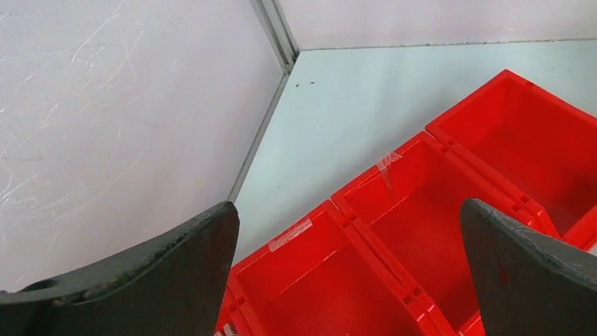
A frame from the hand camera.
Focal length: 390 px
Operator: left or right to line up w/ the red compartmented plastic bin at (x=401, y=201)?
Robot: right
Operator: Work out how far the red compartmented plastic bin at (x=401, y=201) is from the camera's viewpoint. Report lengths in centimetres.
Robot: 44
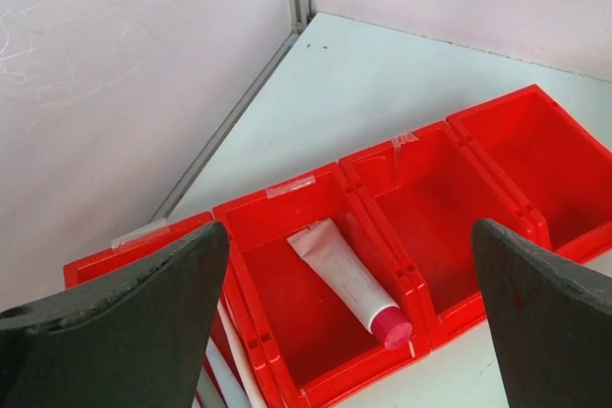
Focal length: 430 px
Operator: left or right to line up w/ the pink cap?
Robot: right
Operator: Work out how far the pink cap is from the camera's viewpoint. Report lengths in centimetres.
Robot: 32
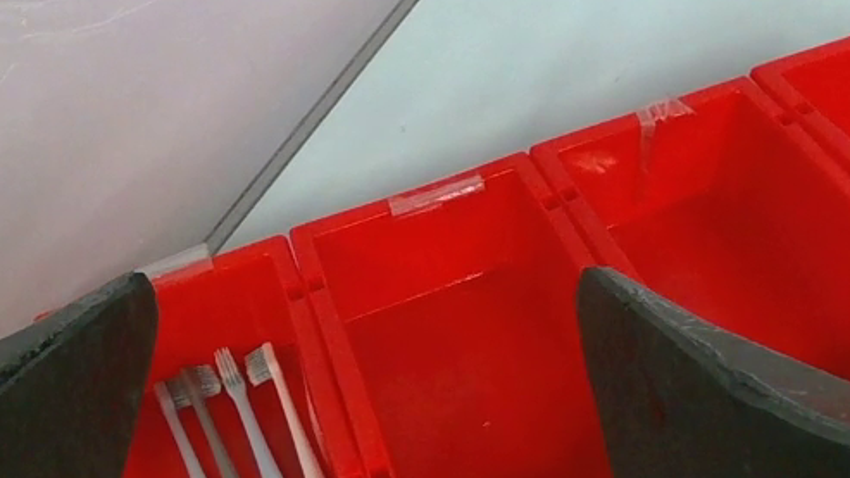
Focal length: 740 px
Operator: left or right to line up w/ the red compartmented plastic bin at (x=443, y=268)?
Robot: right
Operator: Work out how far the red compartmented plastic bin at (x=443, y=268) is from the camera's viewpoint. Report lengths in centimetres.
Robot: 39
